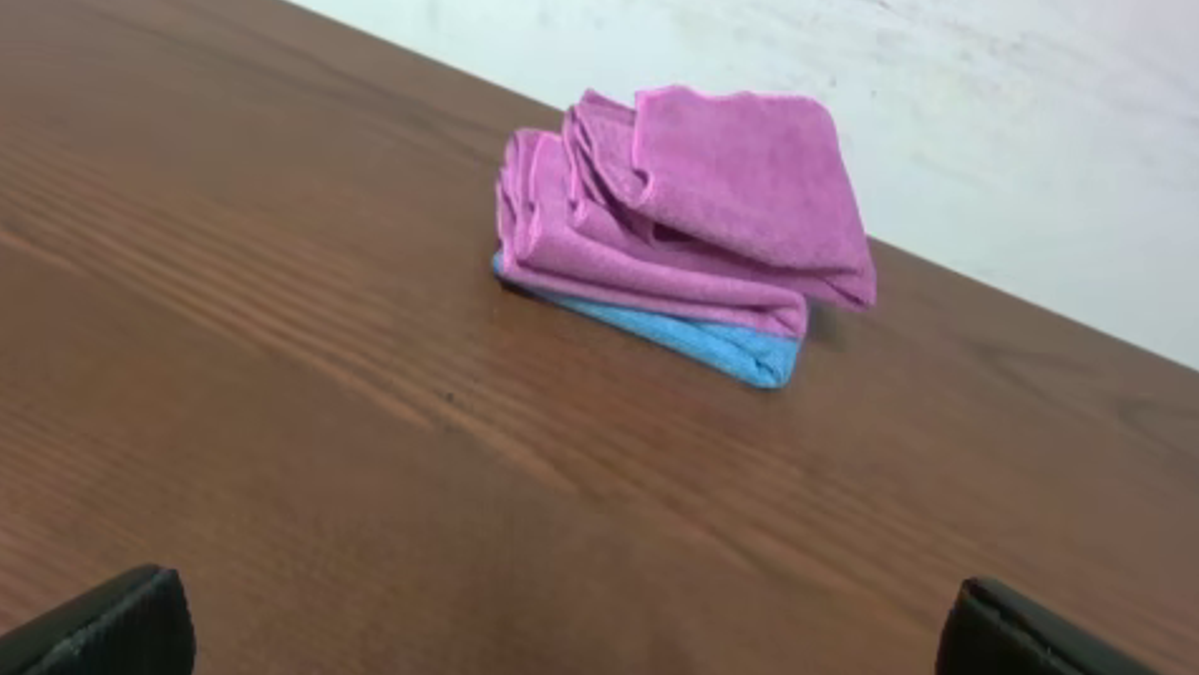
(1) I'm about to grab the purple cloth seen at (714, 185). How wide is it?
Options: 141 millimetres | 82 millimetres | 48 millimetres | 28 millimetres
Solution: 141 millimetres
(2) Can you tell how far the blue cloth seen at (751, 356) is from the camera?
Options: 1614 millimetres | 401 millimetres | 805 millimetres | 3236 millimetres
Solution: 401 millimetres
